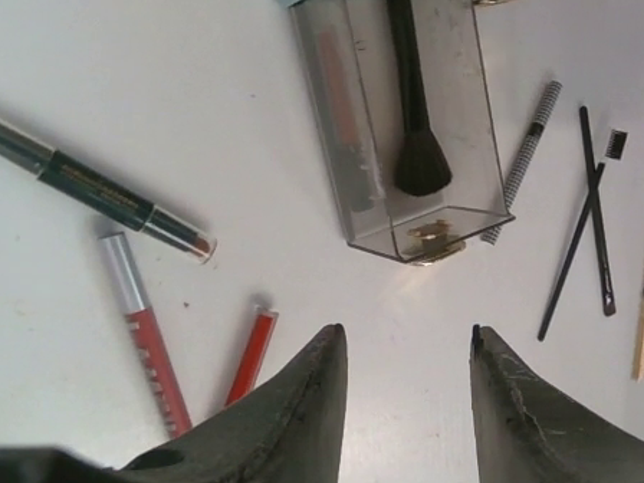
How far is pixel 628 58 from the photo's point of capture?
1.545ft

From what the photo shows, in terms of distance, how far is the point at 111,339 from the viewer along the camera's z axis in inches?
12.91

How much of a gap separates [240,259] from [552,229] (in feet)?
0.797

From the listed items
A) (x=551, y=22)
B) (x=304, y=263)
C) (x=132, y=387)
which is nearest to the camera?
(x=132, y=387)

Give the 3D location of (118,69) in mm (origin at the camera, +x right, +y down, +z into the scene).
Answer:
(-96, -82, 316)

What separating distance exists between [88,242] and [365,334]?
0.169 metres

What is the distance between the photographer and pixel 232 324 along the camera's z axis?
0.354 meters

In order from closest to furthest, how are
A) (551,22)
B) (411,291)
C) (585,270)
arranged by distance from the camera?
(411,291) < (551,22) < (585,270)

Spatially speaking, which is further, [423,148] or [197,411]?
[423,148]

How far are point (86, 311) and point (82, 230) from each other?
0.130 feet

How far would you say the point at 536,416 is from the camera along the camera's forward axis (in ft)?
0.277

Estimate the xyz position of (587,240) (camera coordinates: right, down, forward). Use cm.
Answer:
(21.3, -0.1, 47.2)

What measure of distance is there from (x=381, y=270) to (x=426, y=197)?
0.056 meters

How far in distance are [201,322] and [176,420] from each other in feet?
0.173

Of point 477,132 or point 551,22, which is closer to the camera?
point 477,132

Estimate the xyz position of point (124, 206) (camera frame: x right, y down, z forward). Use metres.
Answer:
(-0.092, -0.016, 0.309)

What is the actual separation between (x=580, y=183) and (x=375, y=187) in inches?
8.74

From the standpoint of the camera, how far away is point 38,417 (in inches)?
12.50

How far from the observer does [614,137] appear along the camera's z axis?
1.494 feet

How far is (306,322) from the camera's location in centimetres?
37.4

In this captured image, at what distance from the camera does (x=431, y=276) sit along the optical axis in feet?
1.346

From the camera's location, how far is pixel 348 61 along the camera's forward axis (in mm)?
304

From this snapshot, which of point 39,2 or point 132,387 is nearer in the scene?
point 39,2
